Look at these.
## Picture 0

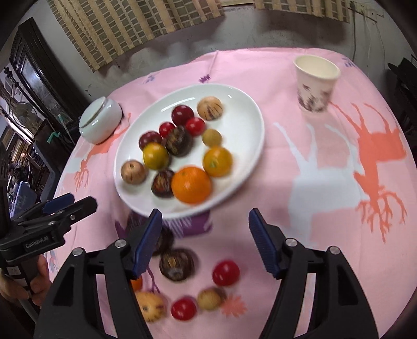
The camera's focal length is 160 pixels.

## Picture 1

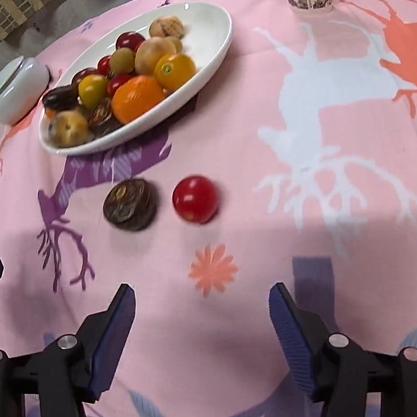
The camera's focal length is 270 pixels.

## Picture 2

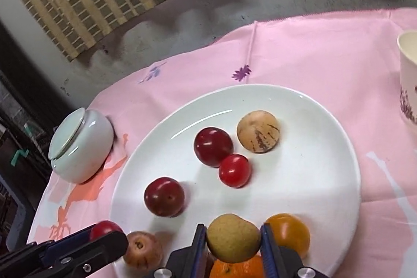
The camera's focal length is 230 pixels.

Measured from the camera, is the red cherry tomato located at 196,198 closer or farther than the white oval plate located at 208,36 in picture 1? Closer
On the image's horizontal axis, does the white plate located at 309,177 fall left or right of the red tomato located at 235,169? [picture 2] Right
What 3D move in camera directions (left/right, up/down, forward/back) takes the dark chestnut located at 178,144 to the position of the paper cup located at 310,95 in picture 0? 0.191 metres to the right, 0.070 metres up, 0.050 metres back
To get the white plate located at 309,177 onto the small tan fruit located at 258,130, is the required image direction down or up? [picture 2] Up
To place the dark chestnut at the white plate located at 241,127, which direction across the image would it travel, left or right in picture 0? Right
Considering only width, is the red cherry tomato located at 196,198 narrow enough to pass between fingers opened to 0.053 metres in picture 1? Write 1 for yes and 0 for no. 1
